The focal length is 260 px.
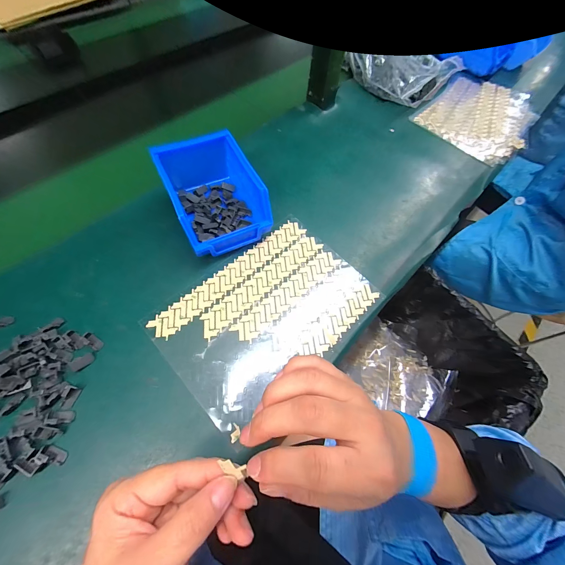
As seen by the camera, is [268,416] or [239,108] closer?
[268,416]

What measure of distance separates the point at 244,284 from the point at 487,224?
66.1 cm

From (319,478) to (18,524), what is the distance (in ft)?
0.937

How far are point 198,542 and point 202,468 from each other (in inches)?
1.31

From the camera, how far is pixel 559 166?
1.979 ft

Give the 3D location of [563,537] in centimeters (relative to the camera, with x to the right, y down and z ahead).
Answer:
(19.4, 17.7, 18.3)

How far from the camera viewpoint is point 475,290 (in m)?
0.717

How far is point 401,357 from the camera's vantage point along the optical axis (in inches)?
27.78

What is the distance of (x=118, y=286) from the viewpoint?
1.067 feet

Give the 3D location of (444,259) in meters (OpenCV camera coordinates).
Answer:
(0.438, -0.062, 0.713)

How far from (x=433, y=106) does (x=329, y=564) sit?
76.3 cm

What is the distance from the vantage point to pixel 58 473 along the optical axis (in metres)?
0.244

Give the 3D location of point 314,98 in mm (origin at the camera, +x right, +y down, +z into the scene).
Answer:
(61, -350, 501)

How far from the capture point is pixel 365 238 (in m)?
0.386

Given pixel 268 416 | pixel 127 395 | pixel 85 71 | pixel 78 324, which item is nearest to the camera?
pixel 268 416

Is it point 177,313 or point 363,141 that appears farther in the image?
point 363,141

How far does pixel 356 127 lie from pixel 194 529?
1.927 feet

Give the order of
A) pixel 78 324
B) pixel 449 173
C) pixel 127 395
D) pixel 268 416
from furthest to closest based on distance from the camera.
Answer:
pixel 449 173 → pixel 78 324 → pixel 127 395 → pixel 268 416

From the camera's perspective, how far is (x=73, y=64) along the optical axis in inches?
23.32

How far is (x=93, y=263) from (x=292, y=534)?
15.75 inches

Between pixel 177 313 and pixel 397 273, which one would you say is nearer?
pixel 177 313

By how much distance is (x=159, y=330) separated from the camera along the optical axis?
1.002 feet

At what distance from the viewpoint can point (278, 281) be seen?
0.344 meters
